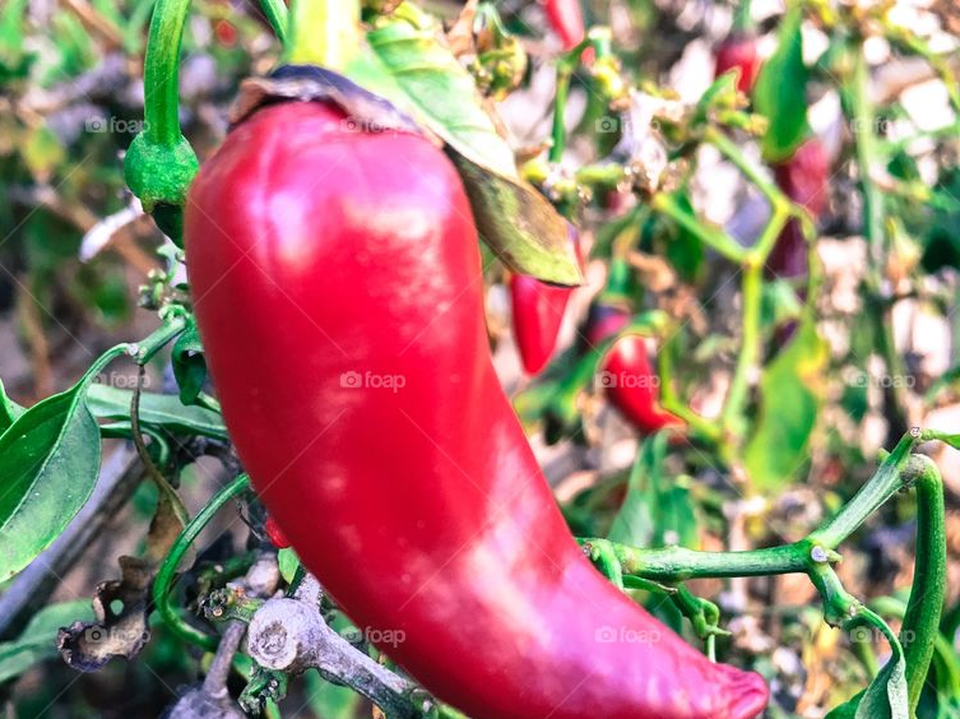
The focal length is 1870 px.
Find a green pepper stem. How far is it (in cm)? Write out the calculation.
Pixel: (177, 559)
Opposite edges: (170, 626), (240, 474)
Size in pixels = sqrt((240 - 170)^2 + (626 - 474)^2) = 167 px
True size ≈ 1.9 cm
Distance from the camera = focal length * true size / size in pixels = 1870 * 1.9 / 167 = 21.3 cm
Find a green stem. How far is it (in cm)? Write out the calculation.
Pixel: (924, 581)
Opposite edges: (914, 709), (932, 464)
Size in pixels = sqrt((932 - 914)^2 + (709 - 464)^2) = 246 px
True size ≈ 2.6 cm
Distance from the camera = focal length * true size / size in pixels = 1870 * 2.6 / 246 = 19.8 cm
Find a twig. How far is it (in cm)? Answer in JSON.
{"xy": [65, 546], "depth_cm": 24.6}
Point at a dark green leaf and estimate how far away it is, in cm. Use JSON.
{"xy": [21, 497], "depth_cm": 20.2}
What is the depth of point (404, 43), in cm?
18.3
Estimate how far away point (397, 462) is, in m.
0.180
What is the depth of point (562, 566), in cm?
18.9
